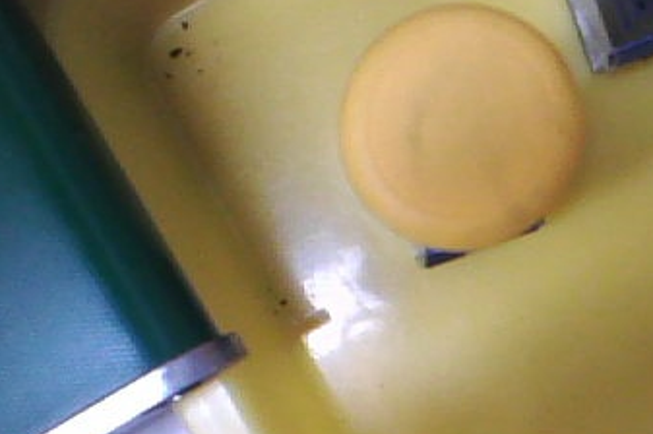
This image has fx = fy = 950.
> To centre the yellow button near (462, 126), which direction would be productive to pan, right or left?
right
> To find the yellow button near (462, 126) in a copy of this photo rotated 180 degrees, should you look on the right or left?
left
